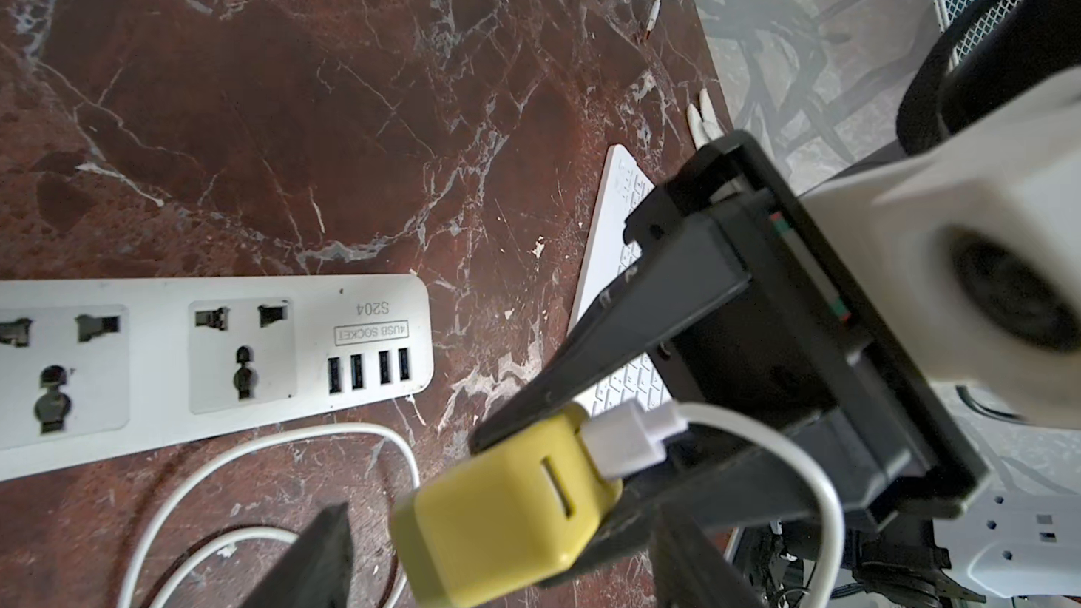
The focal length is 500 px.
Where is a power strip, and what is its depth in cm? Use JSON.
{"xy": [140, 367], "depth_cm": 15.1}
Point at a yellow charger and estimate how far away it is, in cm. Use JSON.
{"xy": [505, 516], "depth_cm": 10.6}
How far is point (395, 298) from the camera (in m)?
0.215
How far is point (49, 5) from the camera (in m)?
0.173
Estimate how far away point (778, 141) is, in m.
0.669
